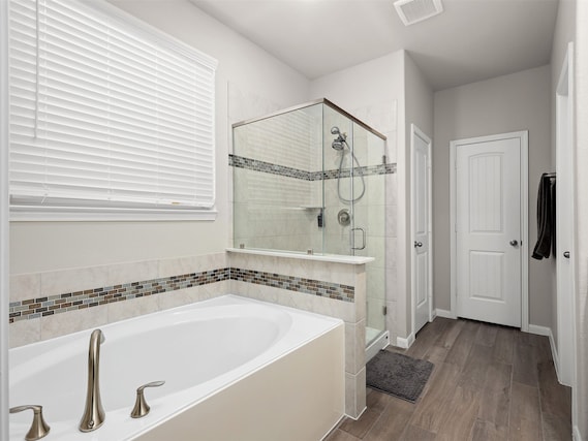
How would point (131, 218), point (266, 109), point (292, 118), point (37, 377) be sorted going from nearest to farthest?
point (37, 377) < point (131, 218) < point (292, 118) < point (266, 109)

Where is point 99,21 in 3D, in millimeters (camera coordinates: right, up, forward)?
(-1066, 1097, 1773)

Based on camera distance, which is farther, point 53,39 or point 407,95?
point 407,95

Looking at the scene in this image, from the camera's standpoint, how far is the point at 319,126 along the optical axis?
7.22 feet

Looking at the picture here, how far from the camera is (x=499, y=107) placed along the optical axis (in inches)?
129

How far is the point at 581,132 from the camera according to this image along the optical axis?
4.83ft

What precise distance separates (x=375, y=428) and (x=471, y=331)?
6.41 ft

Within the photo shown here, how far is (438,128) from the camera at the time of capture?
3.65 meters

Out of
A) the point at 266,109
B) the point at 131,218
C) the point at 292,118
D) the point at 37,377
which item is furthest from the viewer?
the point at 266,109

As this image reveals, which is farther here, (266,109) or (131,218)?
(266,109)

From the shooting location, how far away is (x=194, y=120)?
226 cm

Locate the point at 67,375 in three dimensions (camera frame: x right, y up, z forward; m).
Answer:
(-1.03, -0.71, 1.48)

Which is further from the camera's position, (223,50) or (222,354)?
(223,50)

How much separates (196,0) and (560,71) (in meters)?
2.55

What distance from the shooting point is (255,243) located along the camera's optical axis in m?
2.46

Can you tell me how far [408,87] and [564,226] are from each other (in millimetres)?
1732

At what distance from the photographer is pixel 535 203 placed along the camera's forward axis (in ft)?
10.1

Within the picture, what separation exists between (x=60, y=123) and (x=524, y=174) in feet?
12.6

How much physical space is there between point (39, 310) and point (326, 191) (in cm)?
175

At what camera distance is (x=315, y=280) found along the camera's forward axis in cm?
202

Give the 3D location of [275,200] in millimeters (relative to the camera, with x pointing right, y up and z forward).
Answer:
(-147, 159, 2557)

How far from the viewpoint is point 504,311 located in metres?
3.25

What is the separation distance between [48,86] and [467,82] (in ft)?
12.2
